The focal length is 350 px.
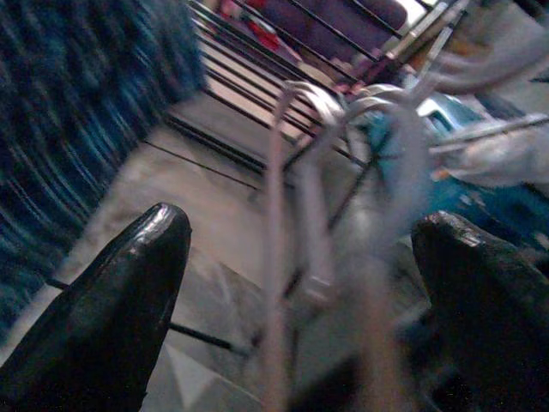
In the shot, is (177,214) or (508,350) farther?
(177,214)

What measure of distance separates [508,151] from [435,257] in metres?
0.627

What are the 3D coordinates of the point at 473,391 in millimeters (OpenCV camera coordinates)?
(44, 42, 76)

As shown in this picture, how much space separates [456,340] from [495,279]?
21 mm

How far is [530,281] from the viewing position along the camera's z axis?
0.065 metres

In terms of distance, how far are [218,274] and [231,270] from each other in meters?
0.040

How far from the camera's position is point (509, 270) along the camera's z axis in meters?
0.068

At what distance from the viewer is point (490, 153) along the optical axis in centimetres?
61.2

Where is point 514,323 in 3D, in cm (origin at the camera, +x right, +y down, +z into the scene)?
(4.3, 2.2, 6.2)

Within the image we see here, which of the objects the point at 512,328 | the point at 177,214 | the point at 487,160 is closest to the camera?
the point at 512,328

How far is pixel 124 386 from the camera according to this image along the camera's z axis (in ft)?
0.227

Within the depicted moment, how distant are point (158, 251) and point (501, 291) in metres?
0.069

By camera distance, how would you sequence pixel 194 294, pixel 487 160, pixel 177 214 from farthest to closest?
pixel 194 294
pixel 487 160
pixel 177 214

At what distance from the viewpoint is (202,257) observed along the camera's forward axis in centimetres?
92.3

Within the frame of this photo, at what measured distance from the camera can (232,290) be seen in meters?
0.896

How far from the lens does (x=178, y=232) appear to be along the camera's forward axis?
0.287ft

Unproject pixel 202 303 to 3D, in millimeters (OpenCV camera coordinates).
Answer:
(-172, 243, 836)

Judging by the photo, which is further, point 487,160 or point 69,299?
point 487,160

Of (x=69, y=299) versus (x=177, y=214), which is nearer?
(x=69, y=299)

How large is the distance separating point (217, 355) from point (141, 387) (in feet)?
2.496

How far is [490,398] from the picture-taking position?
7.1 centimetres

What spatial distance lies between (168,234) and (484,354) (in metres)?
0.072

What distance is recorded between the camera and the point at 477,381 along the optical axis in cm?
7.5
